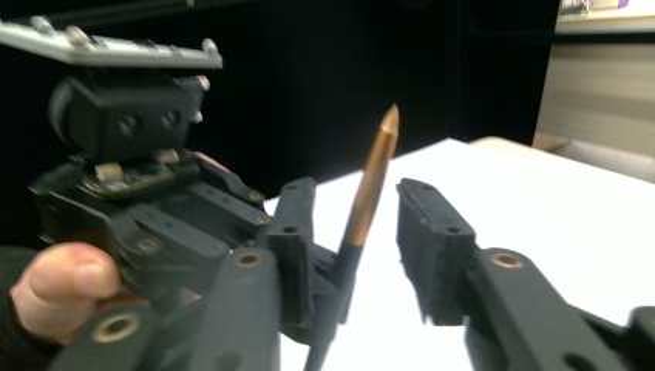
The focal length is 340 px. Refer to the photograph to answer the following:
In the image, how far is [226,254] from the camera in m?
0.115

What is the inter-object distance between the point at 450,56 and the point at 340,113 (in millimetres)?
501

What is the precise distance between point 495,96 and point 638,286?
1.136 m

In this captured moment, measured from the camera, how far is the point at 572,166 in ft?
1.675

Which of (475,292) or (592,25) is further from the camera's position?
(592,25)

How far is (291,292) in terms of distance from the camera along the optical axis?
0.252 ft

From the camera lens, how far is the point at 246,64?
3.213 ft

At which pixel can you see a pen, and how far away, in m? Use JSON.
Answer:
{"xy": [371, 181], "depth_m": 0.092}

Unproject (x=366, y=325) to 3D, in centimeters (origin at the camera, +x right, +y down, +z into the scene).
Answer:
(3.5, 12.4, 29.3)

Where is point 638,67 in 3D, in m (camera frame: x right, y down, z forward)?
(1.112, -0.418, 1.192)

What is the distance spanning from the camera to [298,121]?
42.71 inches

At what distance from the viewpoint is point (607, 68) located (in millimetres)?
1275

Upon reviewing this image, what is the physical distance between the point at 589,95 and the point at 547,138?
0.449 metres

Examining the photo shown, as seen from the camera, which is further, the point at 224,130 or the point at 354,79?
the point at 354,79

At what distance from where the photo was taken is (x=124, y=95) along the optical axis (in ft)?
0.437

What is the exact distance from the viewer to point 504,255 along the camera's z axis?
0.069 m

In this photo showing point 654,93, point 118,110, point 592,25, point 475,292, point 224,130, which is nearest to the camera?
point 475,292

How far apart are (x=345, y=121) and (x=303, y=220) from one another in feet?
3.611
